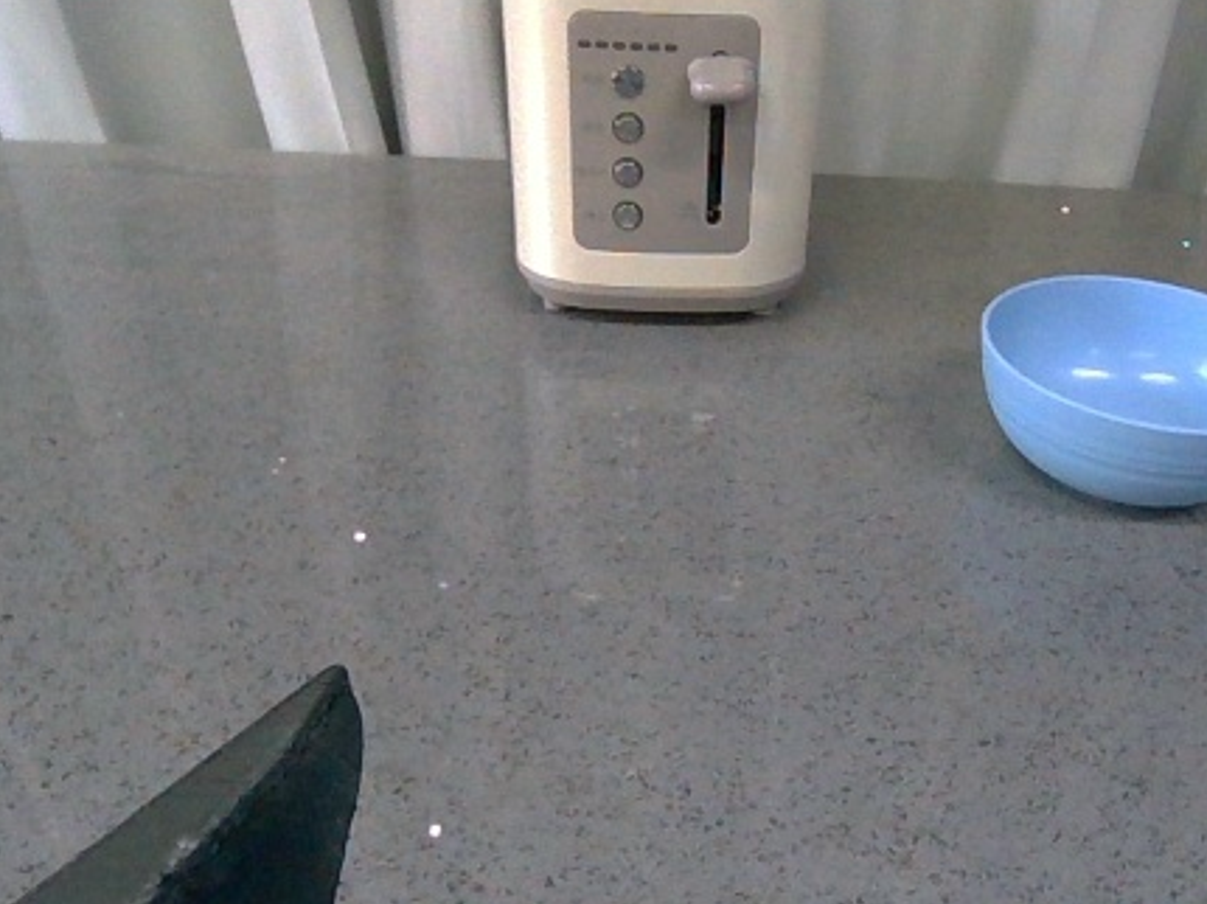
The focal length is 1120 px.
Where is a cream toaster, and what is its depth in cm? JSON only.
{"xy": [658, 94], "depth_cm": 50.4}
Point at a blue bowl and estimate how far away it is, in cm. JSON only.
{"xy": [1152, 388], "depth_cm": 50.4}
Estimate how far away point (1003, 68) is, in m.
0.755
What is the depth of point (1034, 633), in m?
0.385
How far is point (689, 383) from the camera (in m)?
0.528
